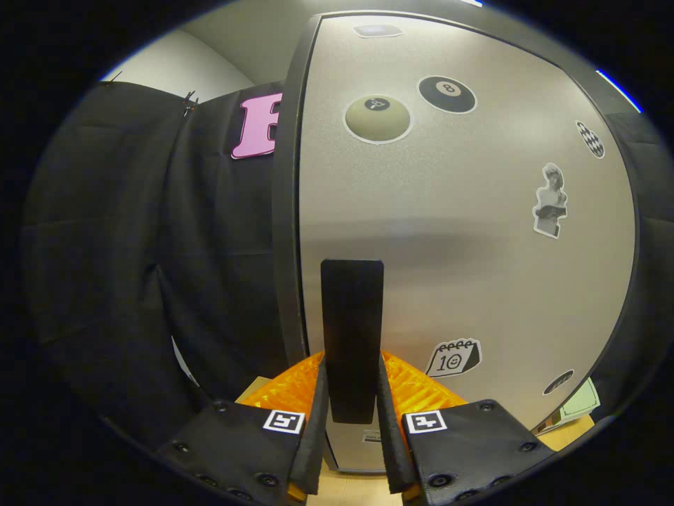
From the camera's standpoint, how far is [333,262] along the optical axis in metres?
0.10

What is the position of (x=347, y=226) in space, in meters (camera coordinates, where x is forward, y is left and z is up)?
(0.130, -0.006, 0.017)

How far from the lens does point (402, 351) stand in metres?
0.14

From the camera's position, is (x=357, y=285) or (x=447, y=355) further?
(x=447, y=355)

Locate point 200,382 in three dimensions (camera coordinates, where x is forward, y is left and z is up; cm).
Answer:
(67.9, 61.1, -62.5)

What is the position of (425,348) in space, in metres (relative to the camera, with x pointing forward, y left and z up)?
(0.134, -0.060, -0.076)

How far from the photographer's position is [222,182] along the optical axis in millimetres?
647

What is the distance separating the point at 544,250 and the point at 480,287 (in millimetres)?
65

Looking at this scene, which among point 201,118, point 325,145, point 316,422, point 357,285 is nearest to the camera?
point 316,422

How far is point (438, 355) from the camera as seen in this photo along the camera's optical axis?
0.439 ft

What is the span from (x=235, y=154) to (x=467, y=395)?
0.86 metres

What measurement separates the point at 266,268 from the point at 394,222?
2.044 ft

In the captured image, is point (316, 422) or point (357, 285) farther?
point (357, 285)

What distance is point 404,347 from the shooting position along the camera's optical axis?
0.14m

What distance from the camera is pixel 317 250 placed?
0.14m

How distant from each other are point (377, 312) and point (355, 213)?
2.53 inches

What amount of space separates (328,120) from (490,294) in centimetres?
17.0

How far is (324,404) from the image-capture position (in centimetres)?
7.9

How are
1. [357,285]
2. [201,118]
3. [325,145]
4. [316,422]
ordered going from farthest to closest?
[201,118] → [325,145] → [357,285] → [316,422]

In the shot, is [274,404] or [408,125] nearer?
[274,404]

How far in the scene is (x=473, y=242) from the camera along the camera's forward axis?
0.394ft

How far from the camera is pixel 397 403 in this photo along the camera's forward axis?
7.2cm

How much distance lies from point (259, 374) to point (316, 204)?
88.8cm
